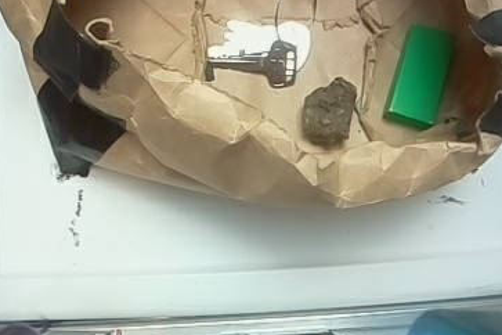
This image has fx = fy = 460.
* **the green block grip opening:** 0.031m
